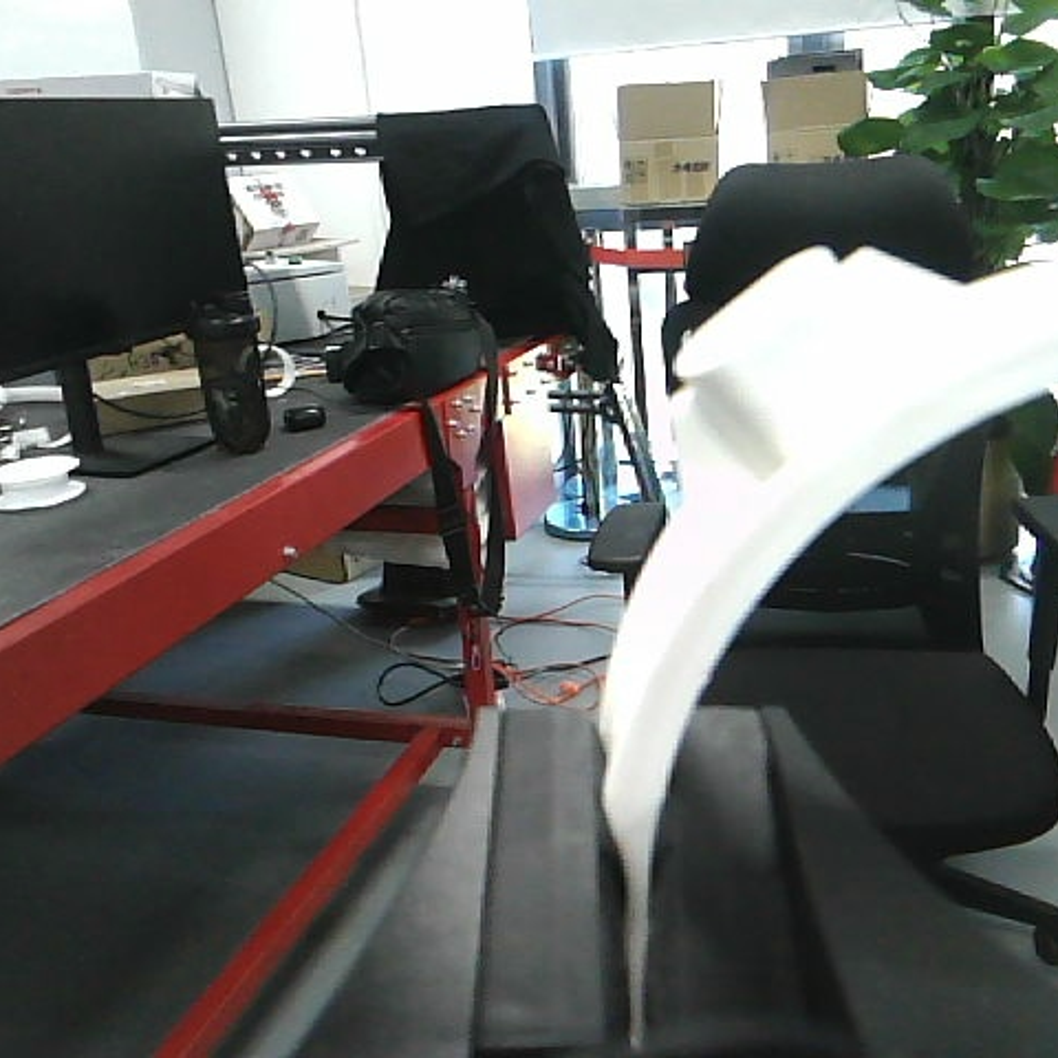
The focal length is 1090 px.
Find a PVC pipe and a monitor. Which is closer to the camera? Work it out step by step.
PVC pipe: at (807, 375), depth ≈ 8.9 cm
Monitor: at (80, 243), depth ≈ 143.1 cm
Compare the depths: 8.9 < 143.1
Closer to the camera: PVC pipe
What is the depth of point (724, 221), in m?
1.677
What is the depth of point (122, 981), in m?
1.689
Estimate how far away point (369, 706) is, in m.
2.475
